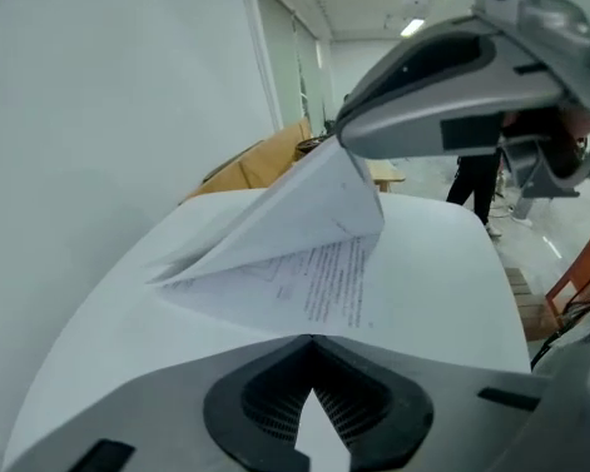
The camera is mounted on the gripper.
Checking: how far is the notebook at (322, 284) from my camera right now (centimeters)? Around 18.8cm.
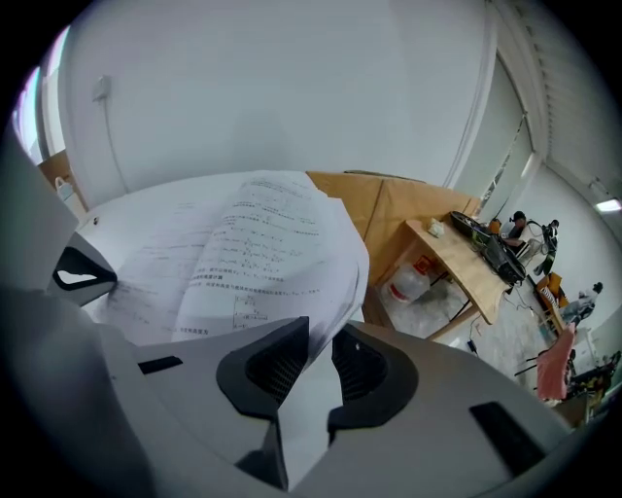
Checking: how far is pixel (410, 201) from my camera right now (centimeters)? Around 79.7cm.
